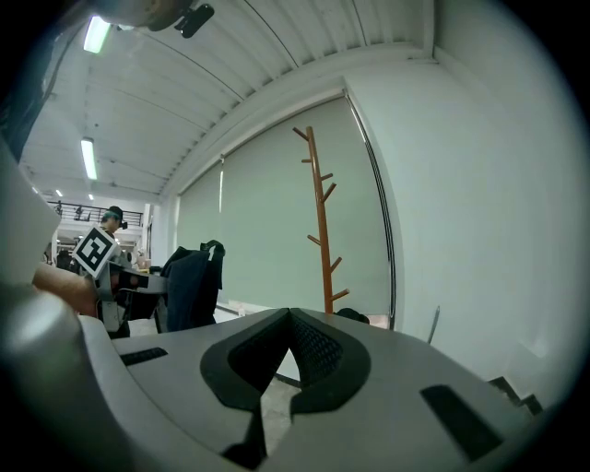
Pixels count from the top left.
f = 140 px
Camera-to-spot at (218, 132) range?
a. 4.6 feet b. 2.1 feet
a
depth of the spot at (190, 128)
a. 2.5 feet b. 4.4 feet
b
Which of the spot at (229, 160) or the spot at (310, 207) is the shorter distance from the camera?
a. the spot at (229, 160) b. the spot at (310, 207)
b
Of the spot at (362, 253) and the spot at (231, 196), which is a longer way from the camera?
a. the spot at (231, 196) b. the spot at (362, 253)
a
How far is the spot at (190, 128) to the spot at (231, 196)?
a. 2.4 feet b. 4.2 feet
b
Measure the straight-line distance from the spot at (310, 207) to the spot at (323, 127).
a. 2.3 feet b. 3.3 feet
a
